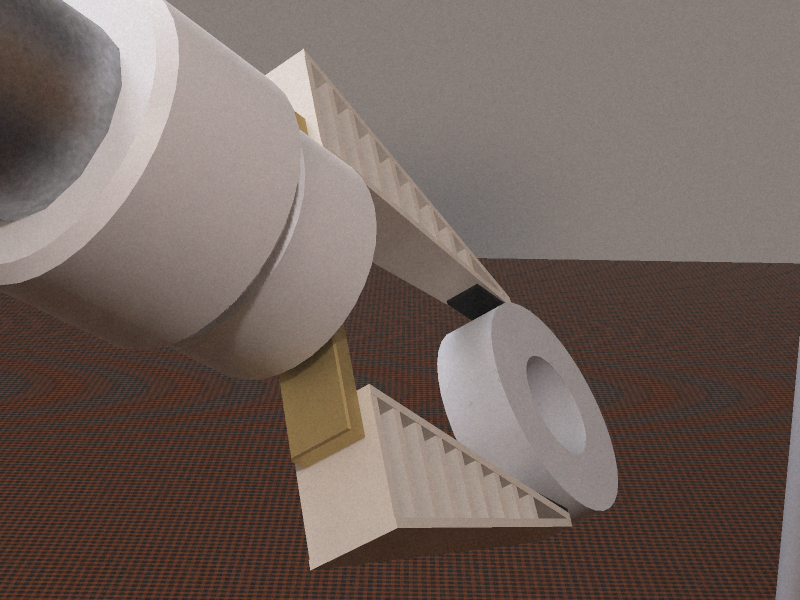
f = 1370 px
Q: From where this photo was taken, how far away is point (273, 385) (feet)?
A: About 9.9ft from the camera.
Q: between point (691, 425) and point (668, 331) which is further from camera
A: Point (668, 331) sits farther back.
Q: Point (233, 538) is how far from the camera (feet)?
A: 7.4ft.
